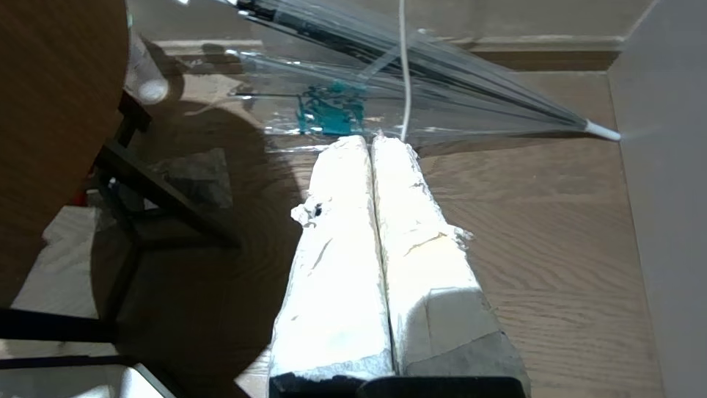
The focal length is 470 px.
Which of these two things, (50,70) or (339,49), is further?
(339,49)

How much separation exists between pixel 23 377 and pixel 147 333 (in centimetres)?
25.3

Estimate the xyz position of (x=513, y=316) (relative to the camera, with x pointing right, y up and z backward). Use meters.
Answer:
(0.230, -0.170, -0.696)

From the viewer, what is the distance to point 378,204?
0.103 metres

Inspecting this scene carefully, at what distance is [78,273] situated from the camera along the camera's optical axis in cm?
71.6

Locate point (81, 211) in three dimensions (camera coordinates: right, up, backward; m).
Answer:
(-0.449, -0.022, -0.749)

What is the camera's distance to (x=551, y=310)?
0.696 m

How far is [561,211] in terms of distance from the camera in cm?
73.6

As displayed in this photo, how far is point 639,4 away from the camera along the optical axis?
67.0 cm

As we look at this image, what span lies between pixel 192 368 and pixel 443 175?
0.474m

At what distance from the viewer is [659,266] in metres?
0.664

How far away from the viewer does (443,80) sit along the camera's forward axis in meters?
0.665

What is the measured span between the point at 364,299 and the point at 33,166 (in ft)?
0.864

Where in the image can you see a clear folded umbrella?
[400,59]

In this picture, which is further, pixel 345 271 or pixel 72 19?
pixel 72 19

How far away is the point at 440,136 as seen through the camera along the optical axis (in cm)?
74.9

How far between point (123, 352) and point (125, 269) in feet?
0.396
